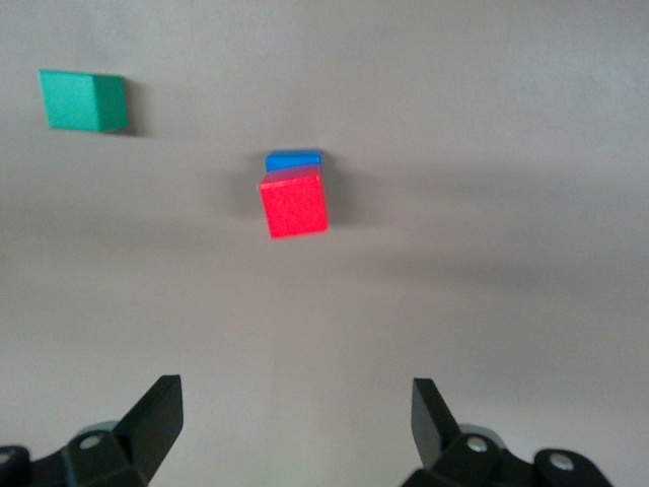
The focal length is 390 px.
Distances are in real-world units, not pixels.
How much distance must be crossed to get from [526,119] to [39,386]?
0.681 m

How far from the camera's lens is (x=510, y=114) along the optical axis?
0.380 metres

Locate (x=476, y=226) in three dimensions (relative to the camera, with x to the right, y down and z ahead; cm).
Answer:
(16.1, -2.0, 42.2)

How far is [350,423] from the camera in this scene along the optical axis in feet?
1.733

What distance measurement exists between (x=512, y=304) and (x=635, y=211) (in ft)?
0.517

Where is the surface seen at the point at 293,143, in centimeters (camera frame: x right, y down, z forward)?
(-3.4, -10.3, 39.8)

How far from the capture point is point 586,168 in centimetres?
39.5

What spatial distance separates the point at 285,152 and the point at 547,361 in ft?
1.317

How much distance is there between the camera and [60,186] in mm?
425

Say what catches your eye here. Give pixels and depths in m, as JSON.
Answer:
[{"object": "red block", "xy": [293, 205], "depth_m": 0.321}, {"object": "blue block", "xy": [293, 159], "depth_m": 0.358}]

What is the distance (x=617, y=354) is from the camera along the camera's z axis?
472 millimetres

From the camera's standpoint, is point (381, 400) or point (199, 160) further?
point (381, 400)

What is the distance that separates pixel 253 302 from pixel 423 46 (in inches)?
12.85

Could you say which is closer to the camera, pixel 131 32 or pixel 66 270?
pixel 131 32

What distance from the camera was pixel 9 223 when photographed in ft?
1.455

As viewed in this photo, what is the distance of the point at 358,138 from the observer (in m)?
0.394

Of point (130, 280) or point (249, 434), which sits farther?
point (249, 434)

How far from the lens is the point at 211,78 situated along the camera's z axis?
37.9cm
